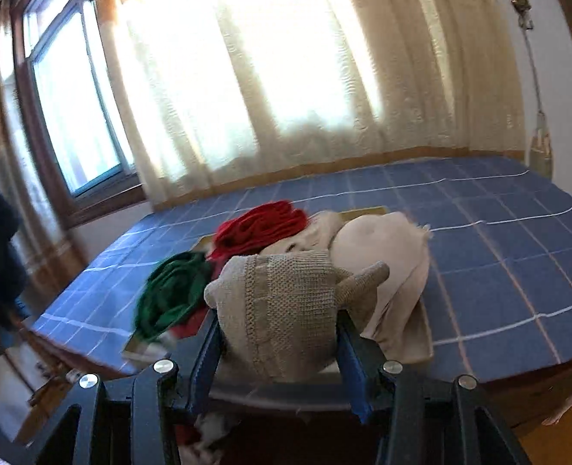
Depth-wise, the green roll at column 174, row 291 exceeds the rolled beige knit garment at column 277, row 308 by 145 mm.
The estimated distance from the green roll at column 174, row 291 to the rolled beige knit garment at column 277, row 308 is 182 mm.
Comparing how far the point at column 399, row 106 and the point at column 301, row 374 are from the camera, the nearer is the point at column 301, row 374.
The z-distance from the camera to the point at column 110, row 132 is 828 mm.
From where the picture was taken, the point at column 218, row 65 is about 550 mm away.
